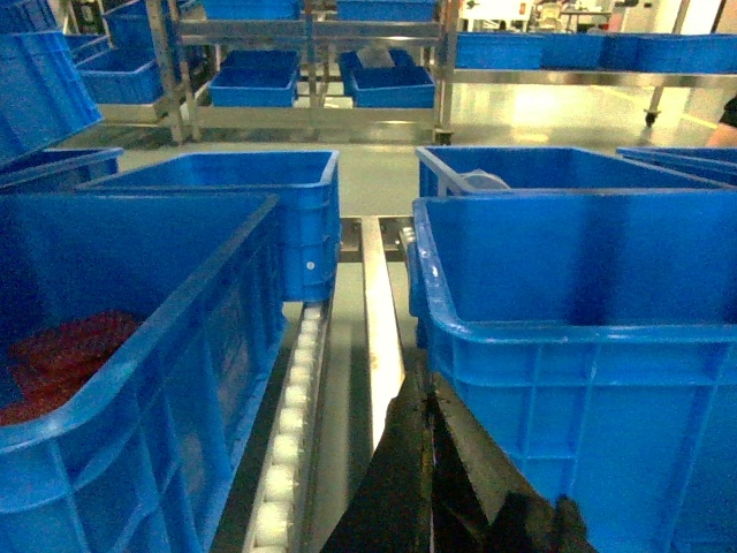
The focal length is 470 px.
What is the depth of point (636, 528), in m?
0.28
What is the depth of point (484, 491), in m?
0.07
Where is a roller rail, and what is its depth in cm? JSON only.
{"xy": [288, 404], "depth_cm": 43.9}
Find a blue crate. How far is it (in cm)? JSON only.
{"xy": [127, 346], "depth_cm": 21.0}
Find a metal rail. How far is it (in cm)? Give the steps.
Position in the image: (380, 312)
Opposite edges: (368, 334), (398, 333)
Size in pixels = √((398 - 368)² + (334 - 333)²) = 30 px
Actual size ≈ 3.7 cm
Distance = focal length × actual size / size in pixels = 470 × 3.7 / 30 = 58.0 cm
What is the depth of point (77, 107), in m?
0.83
